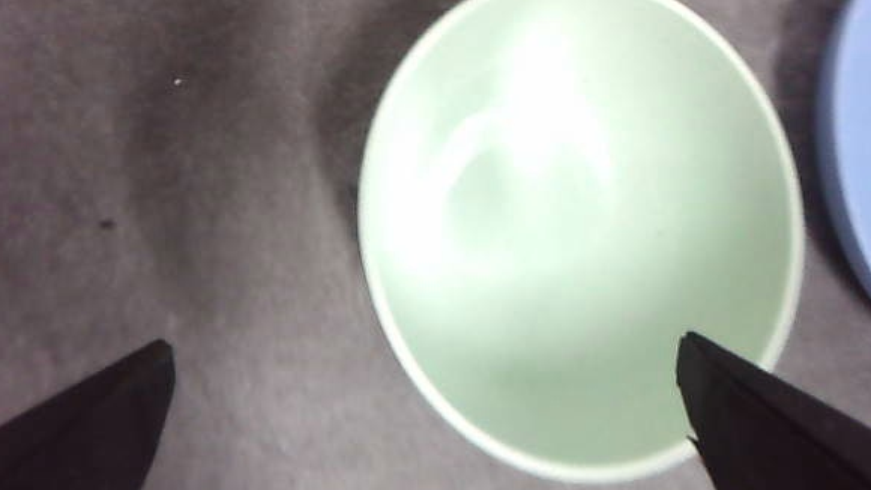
Prompt: Is the green bowl at (583,197) leftward or rightward of the gripper?
A) right
B) left
Response: A) right

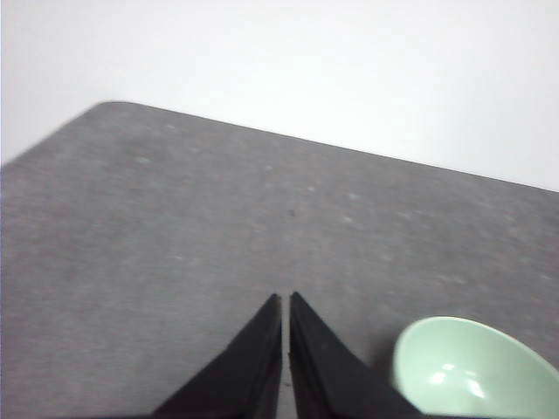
Prompt: Is the green bowl at (457,366) leftward or rightward of the gripper?
A) right
B) left
Response: A) right

